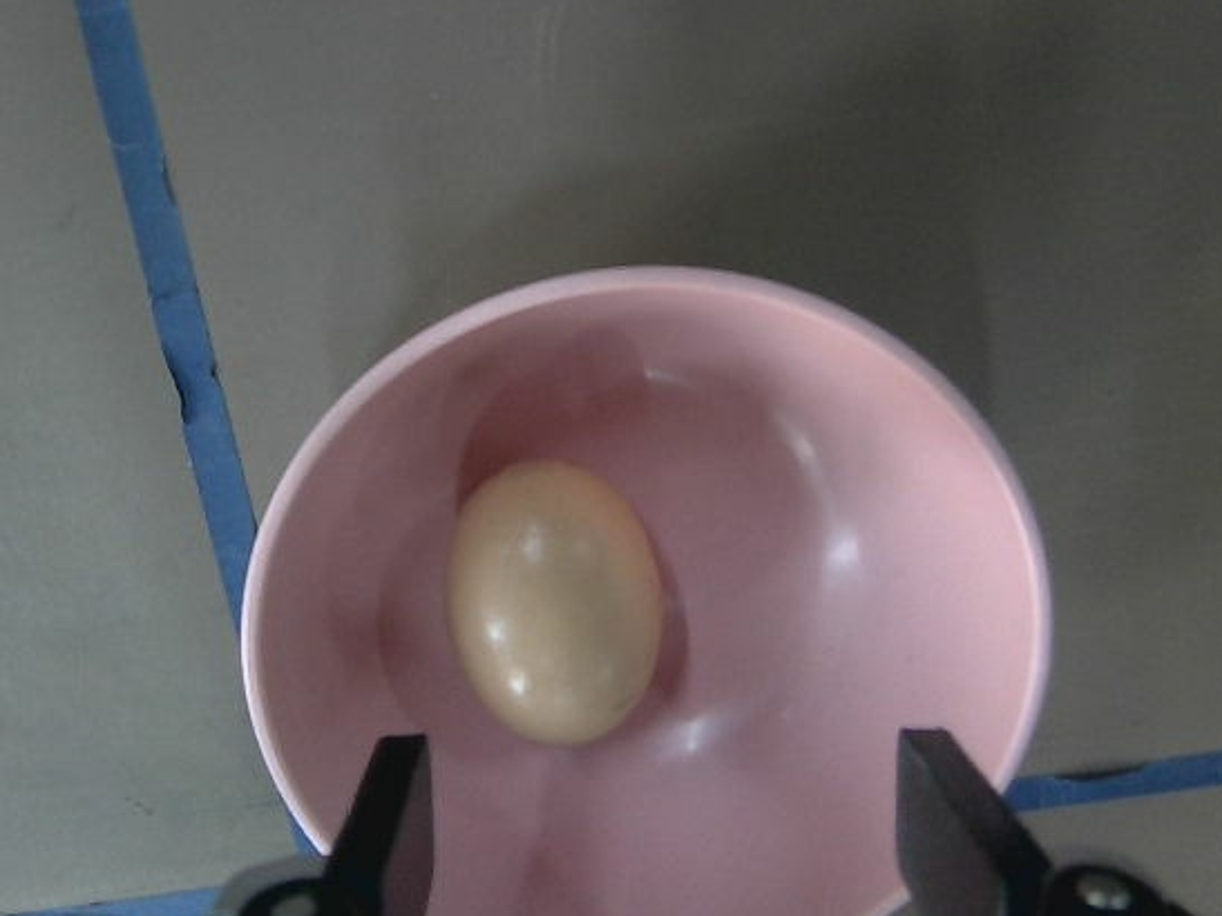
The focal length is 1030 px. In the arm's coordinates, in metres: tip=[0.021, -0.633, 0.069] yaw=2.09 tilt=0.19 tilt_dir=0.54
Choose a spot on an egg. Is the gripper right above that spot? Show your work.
Egg: pixel (555, 584)
Spot straight below the gripper: (640, 642)
Offset right in the image ≈ -0.016 m
Offset up in the image ≈ 0.014 m
Image right, in the arm's axes = (cos(yaw), sin(yaw)) = (cos(2.09), sin(2.09)) = (-0.496, 0.868)
Image up, in the arm's axes = (-sin(yaw), cos(yaw)) = (-0.868, -0.496)
Move = offset right × image right + offset up × image up = -0.016 × (-0.496, 0.868) + 0.014 × (-0.868, -0.496) = (-0.004, -0.021) m
Target = tip + move = (0.021, -0.633) + (-0.004, -0.021) = (0.017, -0.654) m
Length of the move = √((-0.004)² + (-0.021)²) = 0.021 m
Lined up (within 0.02 m)? 0.021 ≥ 0.02, so no
